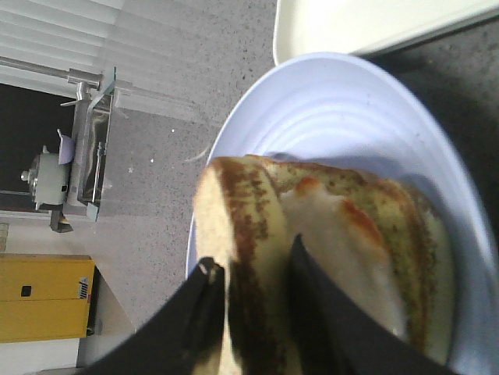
Query: Determine, in the wrist camera frame, whether the TCP must shift up or down to point straight at the plate at (x=328, y=108). Tell me briefly.
Result: Needs to go up.
Query: How far does the hand have to reach forward to get level with the plate at (x=328, y=108)? Answer in a sentence.
Result: It's 10.0 centimeters.
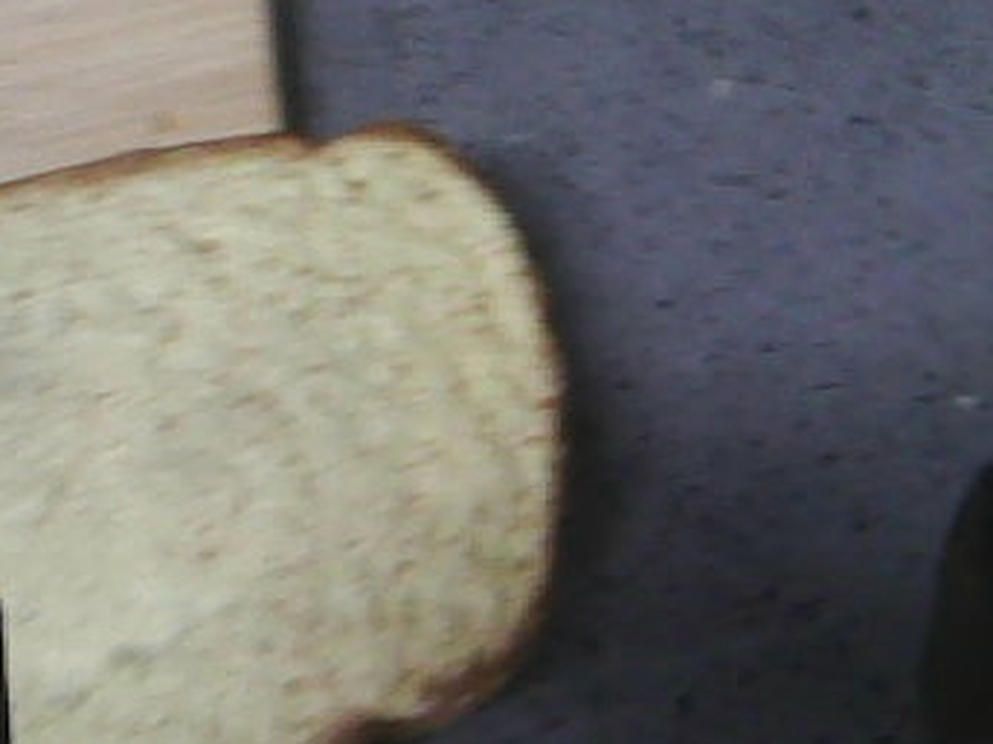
Query: How far does the hand have to reach forward to get level with the bread? Answer in a sentence.
Result: It's 12.6 centimeters.
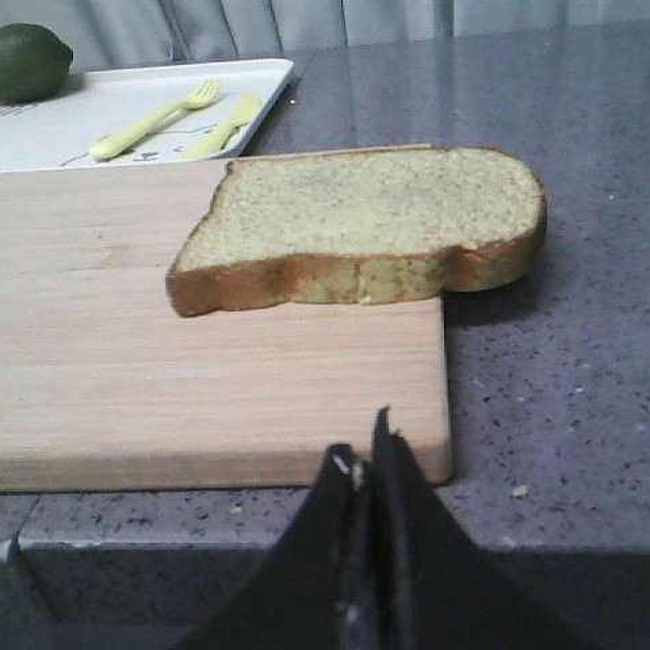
Query: How far does the hand have to reach forward to get level with the bread? Answer in a sentence.
Result: It's 16.3 centimeters.
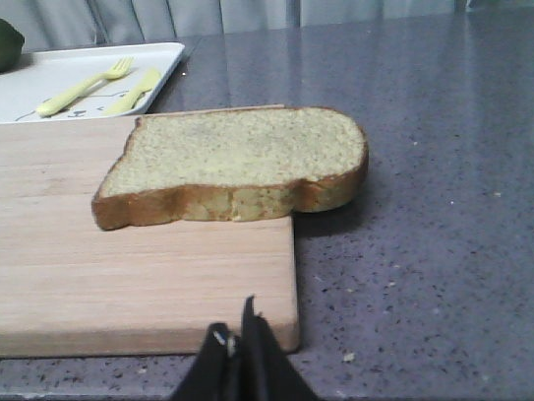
Query: How far does the hand have to reach forward to get level with the fork at (x=52, y=105)? Answer in a sentence.
Result: It's 36.8 centimeters.
